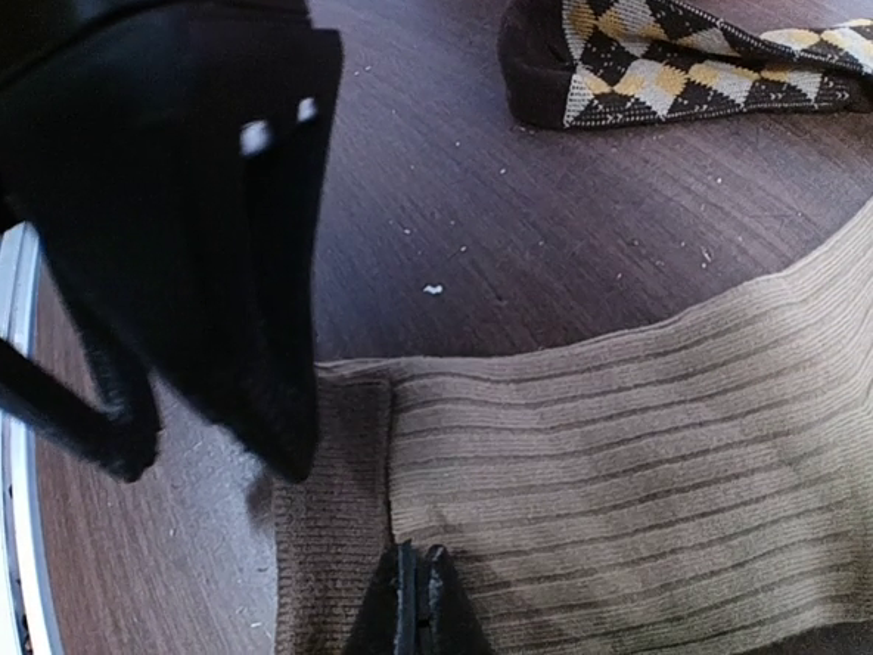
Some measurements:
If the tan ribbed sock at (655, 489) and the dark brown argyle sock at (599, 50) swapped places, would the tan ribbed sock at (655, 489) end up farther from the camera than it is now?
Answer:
Yes
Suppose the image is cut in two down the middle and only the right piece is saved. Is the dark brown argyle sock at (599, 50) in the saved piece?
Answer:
Yes
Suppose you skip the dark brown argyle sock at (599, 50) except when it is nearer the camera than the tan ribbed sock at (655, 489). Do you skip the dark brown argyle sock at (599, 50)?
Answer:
Yes
